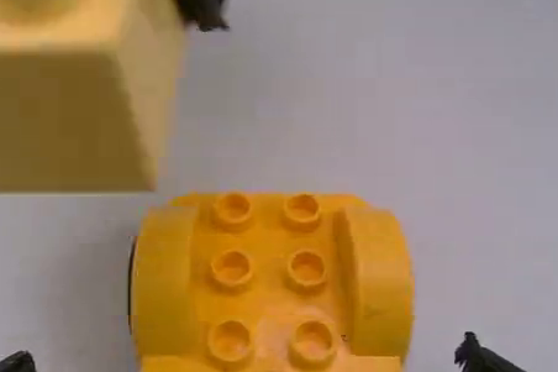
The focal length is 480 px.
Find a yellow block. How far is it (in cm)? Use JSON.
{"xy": [270, 319], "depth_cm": 9.9}
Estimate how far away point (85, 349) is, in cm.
11.8
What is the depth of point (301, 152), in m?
0.16
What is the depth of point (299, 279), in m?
0.10
